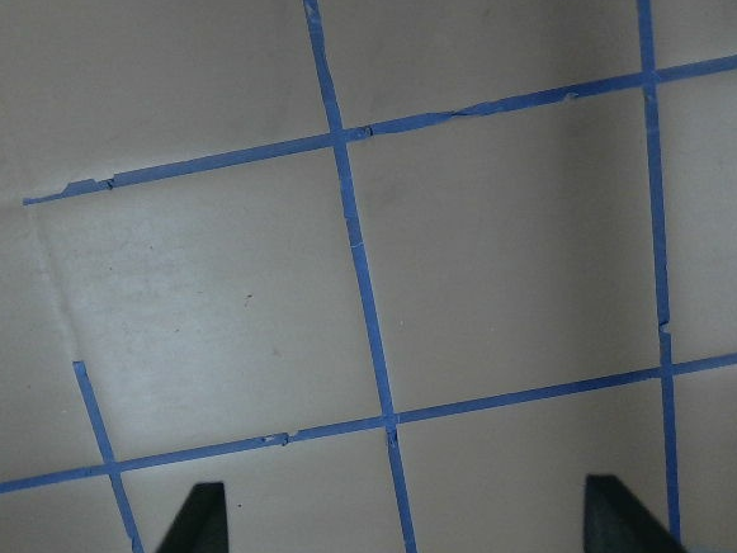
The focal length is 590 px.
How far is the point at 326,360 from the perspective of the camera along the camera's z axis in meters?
0.493

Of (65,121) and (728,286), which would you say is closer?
(65,121)

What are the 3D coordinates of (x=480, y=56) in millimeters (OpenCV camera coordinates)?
(83, -164, 437)

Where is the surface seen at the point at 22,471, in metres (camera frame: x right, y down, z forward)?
(-0.305, 0.172, 0.511)

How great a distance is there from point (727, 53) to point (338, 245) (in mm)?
328

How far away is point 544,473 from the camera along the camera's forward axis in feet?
1.719

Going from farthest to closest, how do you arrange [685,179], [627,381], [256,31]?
[627,381]
[685,179]
[256,31]

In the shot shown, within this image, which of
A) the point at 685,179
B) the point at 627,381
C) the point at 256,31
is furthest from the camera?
the point at 627,381

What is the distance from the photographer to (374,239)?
46.8 cm

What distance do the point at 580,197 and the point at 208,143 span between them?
0.959 feet

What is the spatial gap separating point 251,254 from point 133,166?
0.112 metres

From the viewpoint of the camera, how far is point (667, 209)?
0.469 m

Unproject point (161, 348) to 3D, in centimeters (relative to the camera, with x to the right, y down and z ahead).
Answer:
(-17.2, 6.0, 48.7)

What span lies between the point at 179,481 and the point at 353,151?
32.5 cm

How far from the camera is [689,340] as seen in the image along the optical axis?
0.496 m

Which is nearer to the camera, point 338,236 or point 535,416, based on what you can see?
point 338,236

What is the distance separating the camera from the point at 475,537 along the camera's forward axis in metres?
0.538

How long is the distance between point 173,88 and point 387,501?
390 mm

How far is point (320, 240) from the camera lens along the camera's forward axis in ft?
1.534

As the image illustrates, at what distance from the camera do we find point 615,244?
18.67 inches

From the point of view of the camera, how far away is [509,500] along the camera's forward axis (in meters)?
0.530

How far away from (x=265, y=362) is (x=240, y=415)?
5.4cm

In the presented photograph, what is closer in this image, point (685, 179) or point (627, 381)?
point (685, 179)
